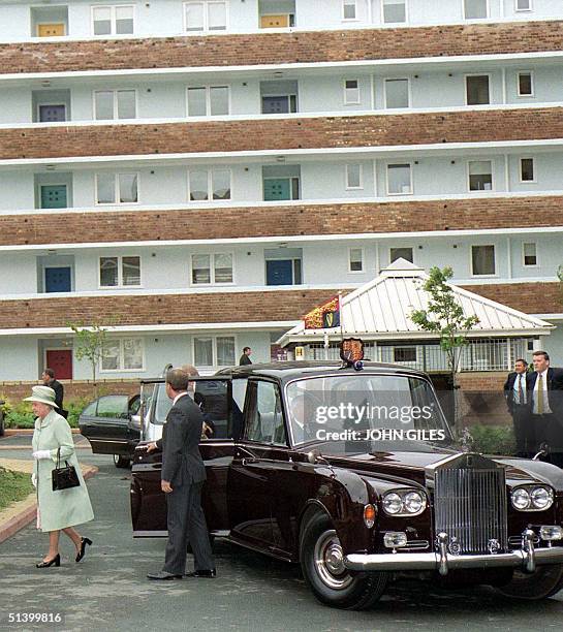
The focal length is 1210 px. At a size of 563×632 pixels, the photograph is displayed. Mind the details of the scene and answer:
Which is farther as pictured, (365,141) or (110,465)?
(365,141)

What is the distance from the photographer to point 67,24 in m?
45.1

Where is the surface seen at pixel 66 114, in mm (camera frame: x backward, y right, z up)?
(-44531, -7887, 7413)

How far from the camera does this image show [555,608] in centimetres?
918

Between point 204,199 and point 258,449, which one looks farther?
point 204,199

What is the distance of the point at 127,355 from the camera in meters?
43.6

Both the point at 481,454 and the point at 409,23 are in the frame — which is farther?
the point at 409,23

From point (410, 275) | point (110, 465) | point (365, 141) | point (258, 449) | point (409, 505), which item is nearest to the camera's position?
point (409, 505)

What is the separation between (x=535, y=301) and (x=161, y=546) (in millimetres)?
31044

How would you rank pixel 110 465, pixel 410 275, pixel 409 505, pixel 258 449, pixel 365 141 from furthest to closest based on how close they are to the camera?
pixel 365 141 → pixel 410 275 → pixel 110 465 → pixel 258 449 → pixel 409 505

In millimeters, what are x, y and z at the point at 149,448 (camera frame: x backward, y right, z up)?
(-10992, -1198, -1203)

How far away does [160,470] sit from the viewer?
35.6 feet

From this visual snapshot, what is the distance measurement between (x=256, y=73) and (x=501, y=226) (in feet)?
33.6

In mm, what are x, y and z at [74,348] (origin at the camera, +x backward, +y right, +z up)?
(-43406, -7393, -1164)

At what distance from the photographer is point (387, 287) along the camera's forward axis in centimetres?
2966

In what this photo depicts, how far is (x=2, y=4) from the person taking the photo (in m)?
44.6

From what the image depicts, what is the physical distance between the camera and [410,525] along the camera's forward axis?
860 centimetres

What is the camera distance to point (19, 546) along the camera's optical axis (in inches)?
488

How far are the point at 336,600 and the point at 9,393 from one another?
115ft

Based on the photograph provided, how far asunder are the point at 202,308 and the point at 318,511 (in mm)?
33417

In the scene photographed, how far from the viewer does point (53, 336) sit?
43156 mm

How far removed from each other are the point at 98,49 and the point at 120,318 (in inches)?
381

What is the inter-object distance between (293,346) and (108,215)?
44.6 ft
